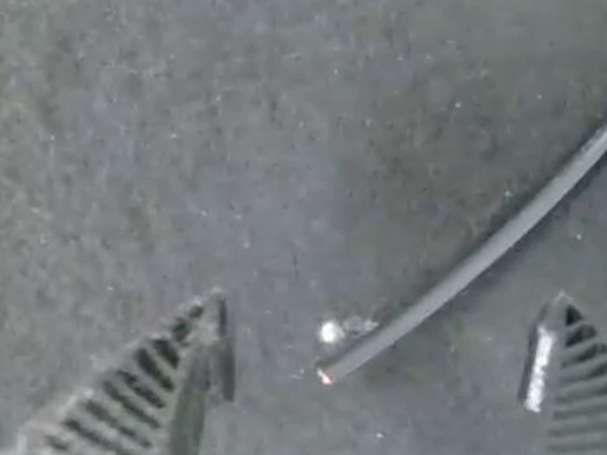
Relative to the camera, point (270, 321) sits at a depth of 0.165 m.
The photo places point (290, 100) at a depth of 0.162 m.
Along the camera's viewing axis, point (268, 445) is 0.166 m out.
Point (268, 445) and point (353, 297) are 0.037 m apart.
